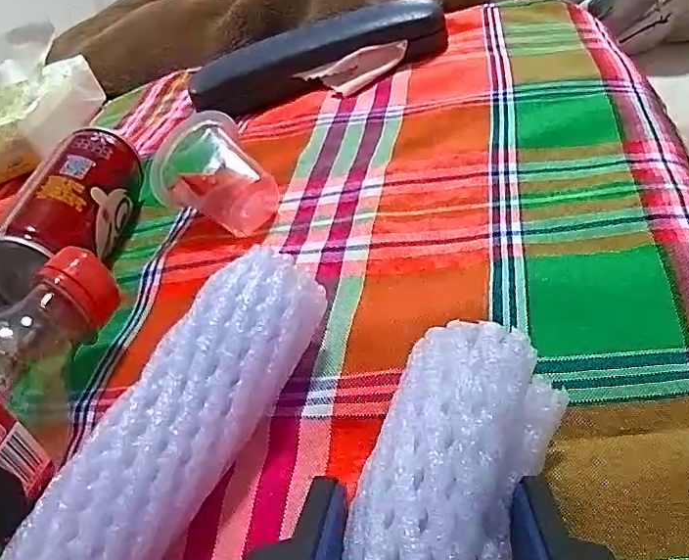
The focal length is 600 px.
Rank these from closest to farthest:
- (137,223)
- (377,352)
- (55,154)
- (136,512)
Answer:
(136,512) → (377,352) → (55,154) → (137,223)

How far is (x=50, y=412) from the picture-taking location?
0.560 feet

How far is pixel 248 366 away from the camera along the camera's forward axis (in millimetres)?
148

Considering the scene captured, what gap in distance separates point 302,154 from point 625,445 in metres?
0.192

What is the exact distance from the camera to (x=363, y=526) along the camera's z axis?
10.6cm

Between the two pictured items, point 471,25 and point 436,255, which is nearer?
point 436,255

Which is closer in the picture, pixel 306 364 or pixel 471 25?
pixel 306 364

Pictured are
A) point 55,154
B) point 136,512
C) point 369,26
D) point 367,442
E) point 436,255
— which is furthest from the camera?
point 369,26

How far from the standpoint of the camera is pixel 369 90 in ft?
0.998

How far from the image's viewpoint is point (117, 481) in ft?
0.416

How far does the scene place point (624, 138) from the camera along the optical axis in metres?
0.215

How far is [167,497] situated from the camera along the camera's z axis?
13.0 centimetres

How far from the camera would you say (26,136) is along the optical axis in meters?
0.366

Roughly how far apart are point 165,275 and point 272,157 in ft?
0.259

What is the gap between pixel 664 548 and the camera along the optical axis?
0.104 m

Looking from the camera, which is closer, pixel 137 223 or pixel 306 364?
pixel 306 364

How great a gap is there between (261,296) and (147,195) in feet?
0.520

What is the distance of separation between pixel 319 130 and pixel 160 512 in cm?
19.9

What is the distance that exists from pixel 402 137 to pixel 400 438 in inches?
6.71

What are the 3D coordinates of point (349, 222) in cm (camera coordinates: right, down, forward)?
(0.2, -2.1, 22.0)

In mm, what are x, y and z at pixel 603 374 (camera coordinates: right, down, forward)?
(65, 23, 140)

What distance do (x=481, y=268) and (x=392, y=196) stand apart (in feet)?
0.183

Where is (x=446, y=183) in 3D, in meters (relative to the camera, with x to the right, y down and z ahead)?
(0.037, -0.036, 0.222)
